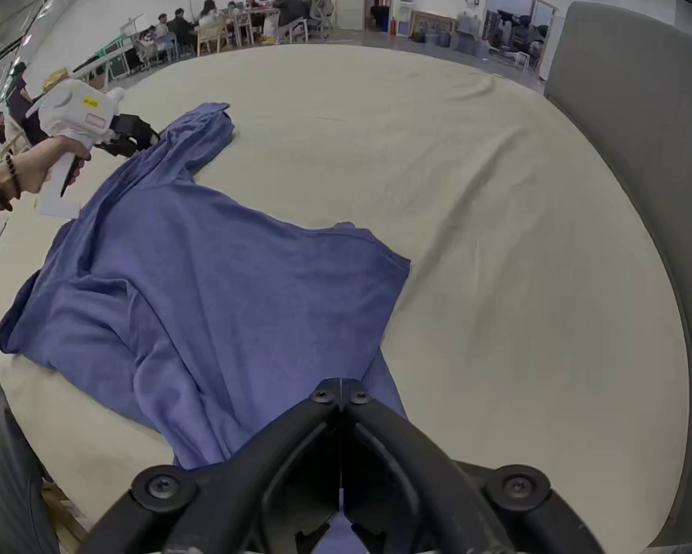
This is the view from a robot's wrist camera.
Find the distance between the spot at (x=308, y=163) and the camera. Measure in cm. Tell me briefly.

The camera is separated from the spot at (x=308, y=163) by 29.8 centimeters.

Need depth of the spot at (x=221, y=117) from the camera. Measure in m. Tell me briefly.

The distance between the lens and the spot at (x=221, y=117) is 0.323 meters.

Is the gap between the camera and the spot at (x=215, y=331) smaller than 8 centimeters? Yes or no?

no

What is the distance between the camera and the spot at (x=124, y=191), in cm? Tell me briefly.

The spot at (x=124, y=191) is at a depth of 26.8 centimeters.

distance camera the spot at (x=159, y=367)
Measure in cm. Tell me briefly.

The camera sees the spot at (x=159, y=367) at a depth of 16.1 centimeters.

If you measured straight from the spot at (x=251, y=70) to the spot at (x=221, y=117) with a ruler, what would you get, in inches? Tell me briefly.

The distance from the spot at (x=251, y=70) to the spot at (x=221, y=117) is 18.2 inches.

